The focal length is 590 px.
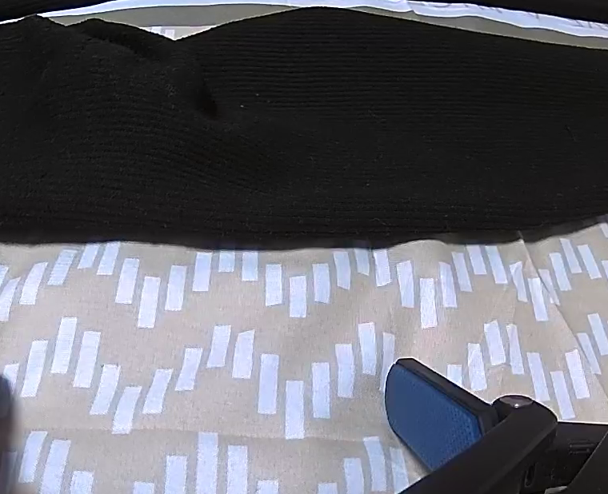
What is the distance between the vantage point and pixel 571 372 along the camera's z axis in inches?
6.29

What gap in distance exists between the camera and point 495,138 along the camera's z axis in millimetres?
210

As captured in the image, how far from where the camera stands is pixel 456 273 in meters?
0.18

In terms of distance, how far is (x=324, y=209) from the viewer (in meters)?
0.18

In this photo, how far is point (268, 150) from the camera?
0.600 feet

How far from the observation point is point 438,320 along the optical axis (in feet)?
0.55

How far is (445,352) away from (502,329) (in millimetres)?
21

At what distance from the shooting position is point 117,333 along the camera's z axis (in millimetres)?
153

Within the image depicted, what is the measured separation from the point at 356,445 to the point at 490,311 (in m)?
0.06

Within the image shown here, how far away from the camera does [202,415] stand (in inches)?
5.45

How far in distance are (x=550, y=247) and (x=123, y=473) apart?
0.15 meters

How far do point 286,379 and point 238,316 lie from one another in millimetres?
23

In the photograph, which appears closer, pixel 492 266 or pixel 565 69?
pixel 492 266

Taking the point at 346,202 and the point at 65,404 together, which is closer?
the point at 65,404

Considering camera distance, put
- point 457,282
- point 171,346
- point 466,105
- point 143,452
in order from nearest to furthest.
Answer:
point 143,452 → point 171,346 → point 457,282 → point 466,105

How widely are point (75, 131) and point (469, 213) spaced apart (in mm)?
127

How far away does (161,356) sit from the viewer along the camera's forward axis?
0.15 meters

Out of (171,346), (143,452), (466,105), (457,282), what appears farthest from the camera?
(466,105)

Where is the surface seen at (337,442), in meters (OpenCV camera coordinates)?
(0.009, 0.046, 0.138)

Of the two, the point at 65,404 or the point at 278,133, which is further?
the point at 278,133

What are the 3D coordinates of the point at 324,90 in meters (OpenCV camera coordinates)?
(0.008, -0.055, 0.208)

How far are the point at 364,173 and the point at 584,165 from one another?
9.2cm

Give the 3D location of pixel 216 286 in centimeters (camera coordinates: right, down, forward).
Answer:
(-2.5, 1.1, 16.8)
